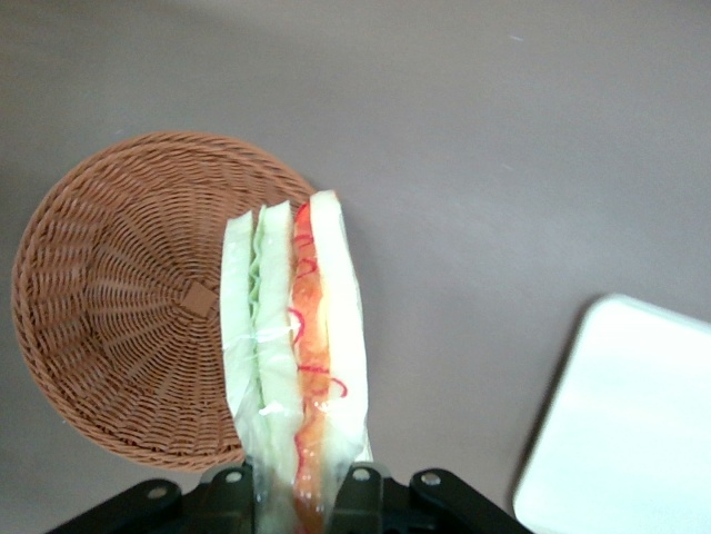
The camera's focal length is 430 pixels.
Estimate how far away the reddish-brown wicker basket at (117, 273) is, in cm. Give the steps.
Actual span ≈ 28.2 cm
Edges: (104, 446), (189, 133)
Span in the image = √((189 - 104)² + (446 - 133)²) = 324 px
Depth = focal length · actual span / span in the image = 430 · 28.2 / 324 = 37.4 cm
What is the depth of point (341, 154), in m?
0.41
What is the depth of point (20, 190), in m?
0.40
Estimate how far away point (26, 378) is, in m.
0.42
